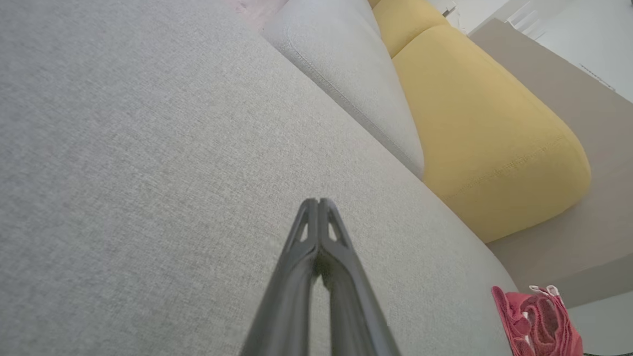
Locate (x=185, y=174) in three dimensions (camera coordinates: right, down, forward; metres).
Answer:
(-0.089, -0.003, 0.182)

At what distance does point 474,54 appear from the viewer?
3.479 feet

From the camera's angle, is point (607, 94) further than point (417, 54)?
No

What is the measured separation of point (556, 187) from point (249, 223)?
0.836 metres

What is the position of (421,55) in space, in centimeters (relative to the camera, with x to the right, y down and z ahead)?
(51.5, -60.5, 132.0)

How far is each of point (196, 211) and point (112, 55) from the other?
0.134m

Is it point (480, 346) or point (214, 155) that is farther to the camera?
point (480, 346)

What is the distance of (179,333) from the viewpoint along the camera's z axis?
139mm

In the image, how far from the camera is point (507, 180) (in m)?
0.688

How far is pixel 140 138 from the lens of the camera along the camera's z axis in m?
0.173

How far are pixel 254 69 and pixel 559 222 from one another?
95.8 centimetres

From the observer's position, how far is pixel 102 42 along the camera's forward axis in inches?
7.66

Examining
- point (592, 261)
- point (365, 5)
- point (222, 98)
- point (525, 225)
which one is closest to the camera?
point (222, 98)

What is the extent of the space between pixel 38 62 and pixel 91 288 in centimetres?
14.1

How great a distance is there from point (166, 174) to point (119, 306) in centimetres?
8.0

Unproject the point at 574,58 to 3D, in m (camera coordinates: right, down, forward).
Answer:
(1.324, -0.615, 1.318)

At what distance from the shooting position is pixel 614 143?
30.24 inches

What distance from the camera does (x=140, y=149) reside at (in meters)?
0.170

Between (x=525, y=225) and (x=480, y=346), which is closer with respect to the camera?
(x=480, y=346)

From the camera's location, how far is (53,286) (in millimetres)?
115

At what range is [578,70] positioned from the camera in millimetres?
979

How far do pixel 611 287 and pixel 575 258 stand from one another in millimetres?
180

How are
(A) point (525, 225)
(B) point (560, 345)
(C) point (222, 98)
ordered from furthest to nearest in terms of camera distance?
1. (A) point (525, 225)
2. (B) point (560, 345)
3. (C) point (222, 98)
